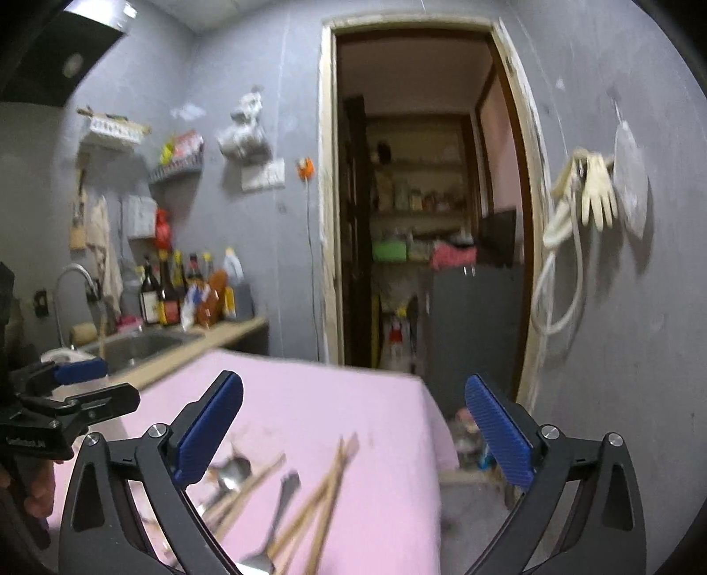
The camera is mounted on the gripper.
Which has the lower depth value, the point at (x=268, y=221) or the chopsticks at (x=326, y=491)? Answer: the chopsticks at (x=326, y=491)
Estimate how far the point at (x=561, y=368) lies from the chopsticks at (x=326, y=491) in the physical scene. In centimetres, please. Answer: 89.6 centimetres
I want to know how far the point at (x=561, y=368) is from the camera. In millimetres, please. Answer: 704 millimetres
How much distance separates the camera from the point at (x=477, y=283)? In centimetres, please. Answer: 110.3 centimetres
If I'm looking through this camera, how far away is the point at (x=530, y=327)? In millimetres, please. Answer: 784 millimetres
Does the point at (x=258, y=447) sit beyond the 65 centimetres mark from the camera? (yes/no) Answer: no
